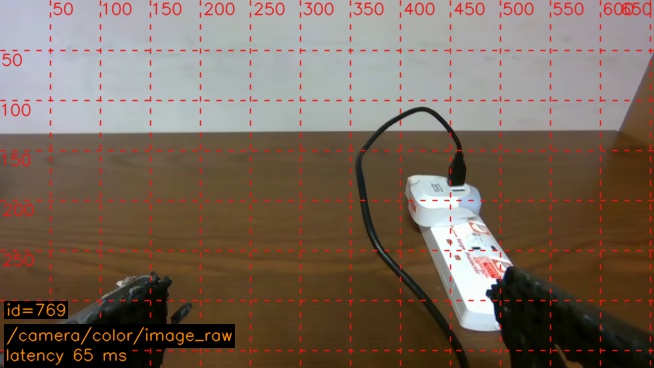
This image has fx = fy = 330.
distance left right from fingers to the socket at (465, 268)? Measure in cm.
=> right: 12.5 cm
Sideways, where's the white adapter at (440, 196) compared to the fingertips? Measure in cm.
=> right: 11.7 cm
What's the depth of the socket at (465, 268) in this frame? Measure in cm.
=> 29.5 cm
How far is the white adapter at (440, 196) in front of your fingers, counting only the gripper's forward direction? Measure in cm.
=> 22.9 cm
